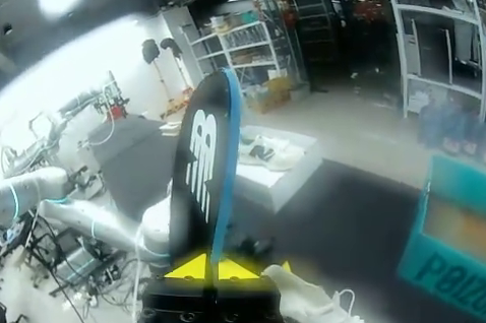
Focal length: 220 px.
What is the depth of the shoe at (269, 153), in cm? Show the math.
Actual span ≈ 10.9 cm
Opposite edges: (267, 167), (273, 138)
Span in pixels = √((273 - 267)² + (167 - 138)²) = 30 px
Depth = focal length · actual span / span in pixels = 220 · 10.9 / 30 = 79.9 cm
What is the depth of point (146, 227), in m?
0.46
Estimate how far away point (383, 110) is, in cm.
215.6
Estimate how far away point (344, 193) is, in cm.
56.4
